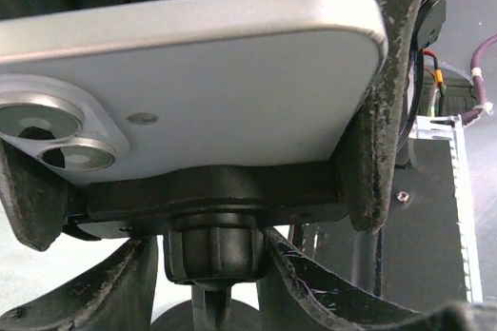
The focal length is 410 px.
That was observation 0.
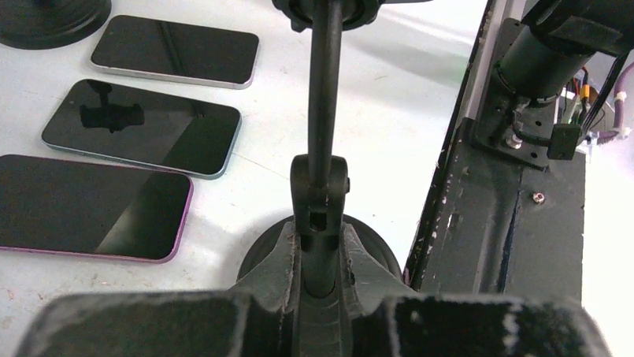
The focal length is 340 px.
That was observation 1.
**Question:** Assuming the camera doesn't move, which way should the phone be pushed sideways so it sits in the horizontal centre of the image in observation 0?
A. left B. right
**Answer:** B

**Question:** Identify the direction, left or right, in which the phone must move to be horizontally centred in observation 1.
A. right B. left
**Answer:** A

